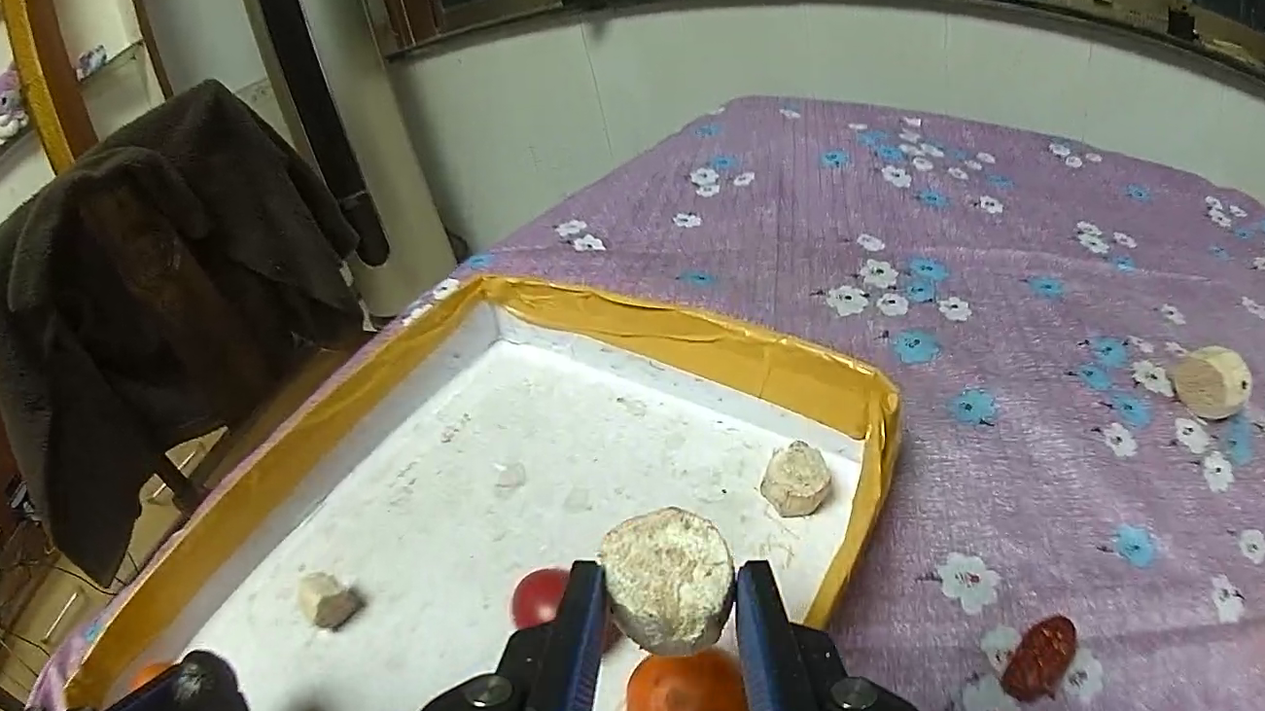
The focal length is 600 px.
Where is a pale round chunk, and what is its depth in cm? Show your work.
Location: (670, 559)
Edges: (655, 511), (686, 653)
Size in pixels = sqrt((686 - 655)**2 + (653 - 511)**2) = 145 px
True size ~ 3.0 cm
Distance from the camera = focal length * true size / size in pixels = 600 * 3.0 / 145 = 12.4 cm
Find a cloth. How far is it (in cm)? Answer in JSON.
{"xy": [270, 217], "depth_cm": 73.6}
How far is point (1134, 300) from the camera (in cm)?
26.3
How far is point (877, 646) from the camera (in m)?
0.169
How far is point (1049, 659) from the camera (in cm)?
14.0
